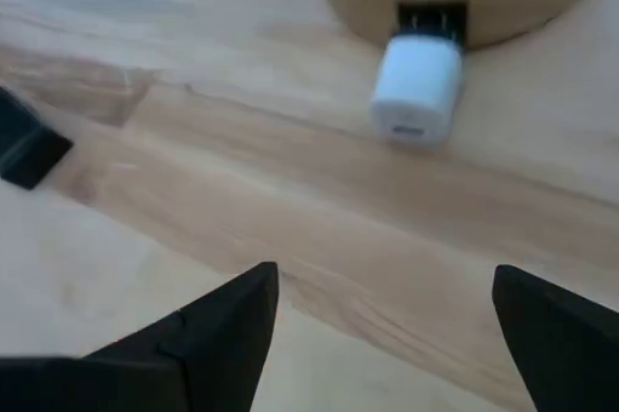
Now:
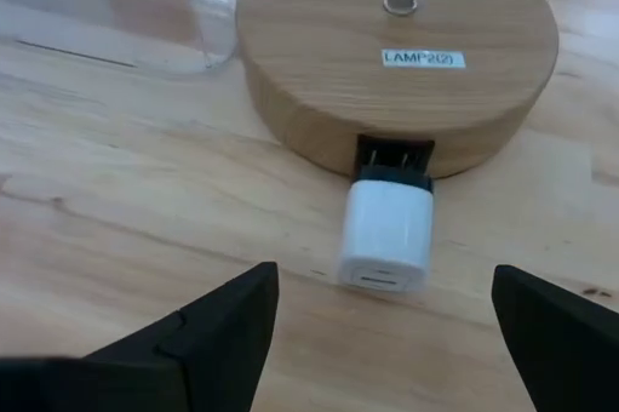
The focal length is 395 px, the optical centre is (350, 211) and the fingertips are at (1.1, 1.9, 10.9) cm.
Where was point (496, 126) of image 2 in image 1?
out of view
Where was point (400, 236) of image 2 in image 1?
[421, 83]
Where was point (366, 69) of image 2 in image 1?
out of view
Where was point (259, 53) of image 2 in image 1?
out of view
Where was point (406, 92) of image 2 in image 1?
out of view
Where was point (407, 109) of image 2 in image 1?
out of view
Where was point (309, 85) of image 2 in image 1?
out of view
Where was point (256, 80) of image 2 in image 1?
out of view
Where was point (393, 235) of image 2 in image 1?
[415, 82]
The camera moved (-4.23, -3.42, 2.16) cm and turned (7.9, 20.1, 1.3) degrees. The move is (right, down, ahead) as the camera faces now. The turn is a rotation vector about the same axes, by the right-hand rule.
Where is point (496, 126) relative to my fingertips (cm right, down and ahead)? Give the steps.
In image 1: out of view, so can't triangulate
Depth by eye ≈ 15.0 cm
Right of the camera = (x - centre x) · depth / focal length = (496 - 350) · 15.0 / 395 = 5.5 cm
Down from the camera = (y - centre y) · depth / focal length = (126 - 211) · 15.0 / 395 = -3.2 cm
Offset = (right, down, depth) - fingertips = (5.5, -3.2, 15.0) - (1.1, 1.9, 10.9) = (4.4, -5.1, 4.1) cm
Would closing now pinch that exact spot? no
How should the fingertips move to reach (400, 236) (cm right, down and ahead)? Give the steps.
In image 1: (421, 83)
Lens distortion: small
Without the rotation = (421, 83) rotated by (-7.9, -20.1, -1.3) degrees = (279, 141)
Parallax in x = 279 - 400 = -121 px
Pixels from centre = 279 - 350 = -71 px
Depth = (focal length · move right - pixels from centre · move ahead) / parallax = (395 · (-4.23) - (-71) · 2.16) / (-121) = (-1670.85 - (-153.36)) / (-121) = -1517.49 / (-121) = 12.5 cm
Right of the camera = (x - centre x) · depth / focal length = (400 - 350) · 12.5 / 395 = 1.6 cm
Down from the camera = (y - centre y) · depth / focal length = (236 - 211) · 12.5 / 395 = 0.8 cm
Offset = (right, down, depth) - fingertips = (1.6, 0.8, 12.5) - (1.1, 1.9, 10.9) = (0.5, -1.1, 1.6) cm
Would closing now pinch that exact spot? no
